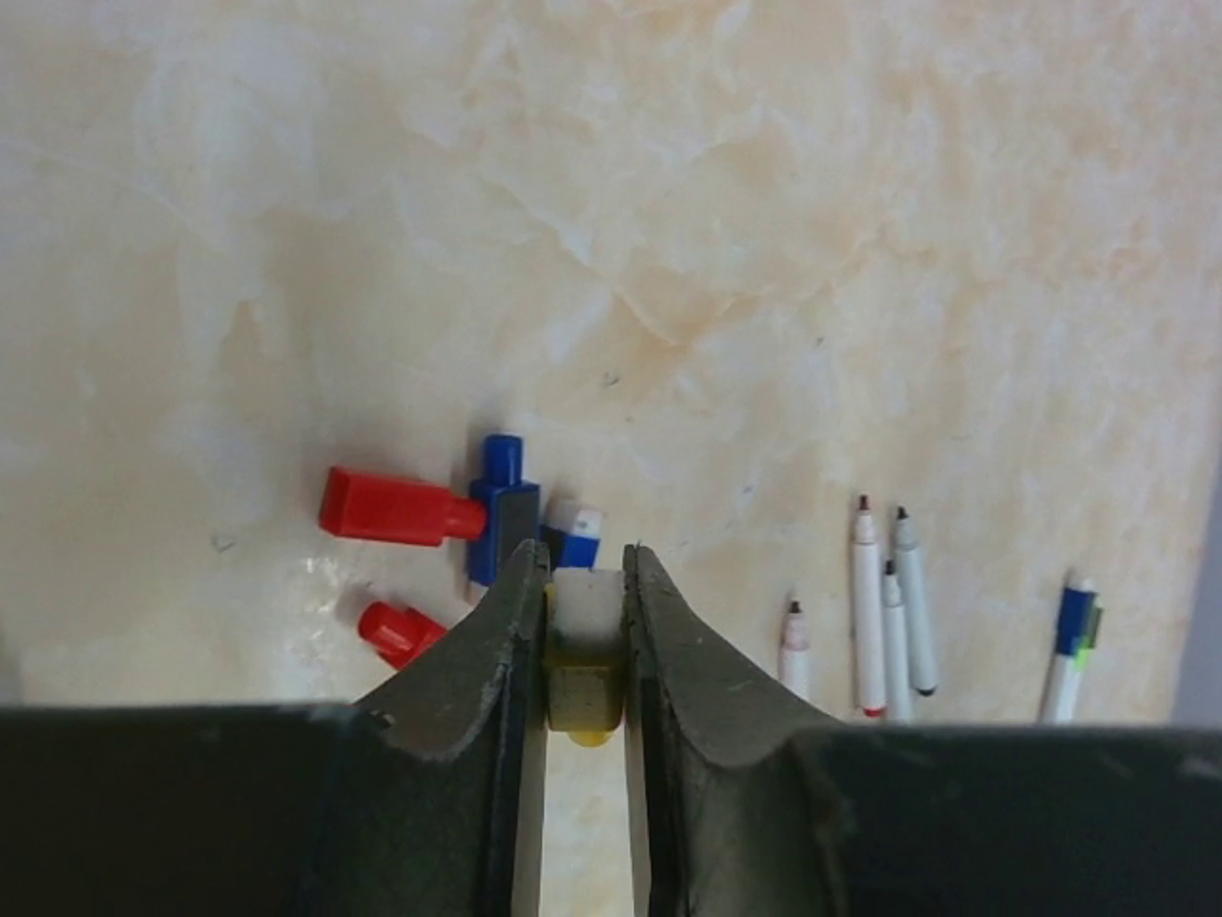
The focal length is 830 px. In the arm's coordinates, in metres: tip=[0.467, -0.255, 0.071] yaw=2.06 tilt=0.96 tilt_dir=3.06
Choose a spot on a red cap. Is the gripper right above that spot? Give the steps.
Red cap: pixel (379, 507)
Going straight down, the gripper lands at: (473, 530)
Offset right in the image: about -0.022 m
Offset up in the image: about 0.007 m
Image right, in the arm's axes = (cos(yaw), sin(yaw)) = (cos(2.06), sin(2.06)) = (-0.470, 0.883)
Image up, in the arm's axes = (-sin(yaw), cos(yaw)) = (-0.883, -0.470)
Move = offset right * image right + offset up * image up = -0.022 * (-0.470, 0.883) + 0.007 * (-0.883, -0.470) = (0.004, -0.023) m
Goal = tip + move = (0.467, -0.255) + (0.004, -0.023) = (0.471, -0.278) m
Length of the move = sqrt(0.004^2 + (-0.023)^2) = 0.023 m
Lined up (within 0.02 m)? 0.023 >= 0.02, so no
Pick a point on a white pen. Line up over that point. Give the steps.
White pen: pixel (907, 549)
Going straight down, the gripper lands at: (473, 530)
Offset right in the image: about 0.190 m
Offset up in the image: about -0.031 m
Image right, in the arm's axes = (cos(yaw), sin(yaw)) = (cos(2.06), sin(2.06)) = (-0.470, 0.883)
Image up, in the arm's axes = (-sin(yaw), cos(yaw)) = (-0.883, -0.470)
Move = offset right * image right + offset up * image up = 0.190 * (-0.470, 0.883) + (-0.031) * (-0.883, -0.470) = (-0.062, 0.182) m
Goal = tip + move = (0.467, -0.255) + (-0.062, 0.182) = (0.405, -0.073) m
Length of the move = sqrt((-0.062)^2 + 0.182^2) = 0.192 m
Lined up before the move (within 0.02 m)? 0.192 >= 0.02, so no
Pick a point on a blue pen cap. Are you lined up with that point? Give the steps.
Blue pen cap: pixel (503, 447)
Going straight down, the gripper lands at: (473, 530)
Offset right in the image: about 0.009 m
Offset up in the image: about 0.017 m
Image right, in the arm's axes = (cos(yaw), sin(yaw)) = (cos(2.06), sin(2.06)) = (-0.470, 0.883)
Image up, in the arm's axes = (-sin(yaw), cos(yaw)) = (-0.883, -0.470)
Move = offset right * image right + offset up * image up = 0.009 * (-0.470, 0.883) + 0.017 * (-0.883, -0.470) = (-0.019, 0.000) m
Goal = tip + move = (0.467, -0.255) + (-0.019, 0.000) = (0.448, -0.255) m
Length of the move = sqrt((-0.019)^2 + 0.000^2) = 0.019 m
Lined up (within 0.02 m)? 0.019 < 0.02, so yes
